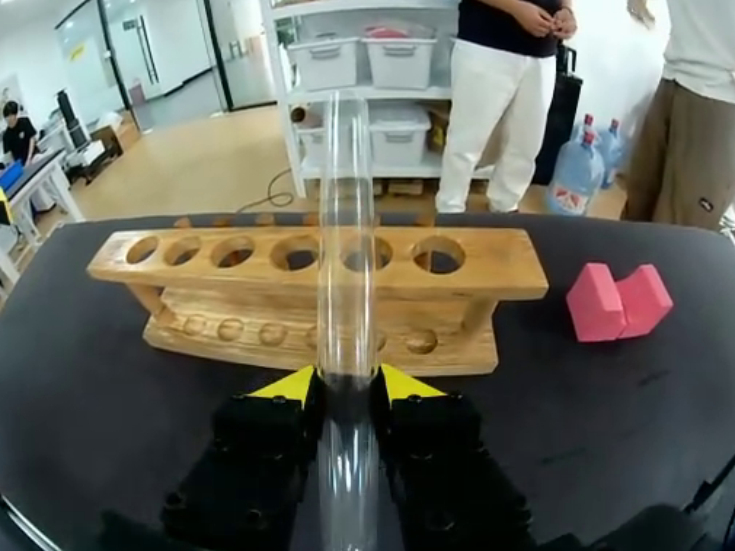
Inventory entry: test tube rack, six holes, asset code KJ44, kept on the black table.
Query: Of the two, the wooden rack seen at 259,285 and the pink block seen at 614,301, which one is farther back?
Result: pink block
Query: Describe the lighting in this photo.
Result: Bright indoor light, washed out in places
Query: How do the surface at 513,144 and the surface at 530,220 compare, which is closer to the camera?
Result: surface at 530,220
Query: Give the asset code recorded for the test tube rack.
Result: The asset code is KJ44.
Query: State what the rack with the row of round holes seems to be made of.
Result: Light-coloured wood
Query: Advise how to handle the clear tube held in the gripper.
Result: Grip gently and avoid knocking it
